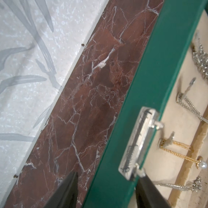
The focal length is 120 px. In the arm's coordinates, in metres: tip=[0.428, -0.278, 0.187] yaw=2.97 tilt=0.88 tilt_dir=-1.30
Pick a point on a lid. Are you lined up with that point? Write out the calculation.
Lid: at (148, 75)
Spot straight below the gripper: (106, 177)
Gap right in the picture: about 0.043 m
Gap up in the picture: about 0.057 m
Picture right, in the arm's axes = (cos(yaw), sin(yaw)) = (cos(2.97), sin(2.97)) = (-0.985, 0.171)
Picture up, in the arm's axes = (-sin(yaw), cos(yaw)) = (-0.171, -0.985)
Move = gap right * picture right + gap up * picture up = 0.043 * (-0.985, 0.171) + 0.057 * (-0.171, -0.985) = (-0.052, -0.049) m
New position = tip + move = (0.428, -0.278) + (-0.052, -0.049) = (0.376, -0.327) m
Distance to move = sqrt((-0.052)^2 + (-0.049)^2) = 0.071 m
Lined up (within 0.02 m)? 0.071 >= 0.02, so no
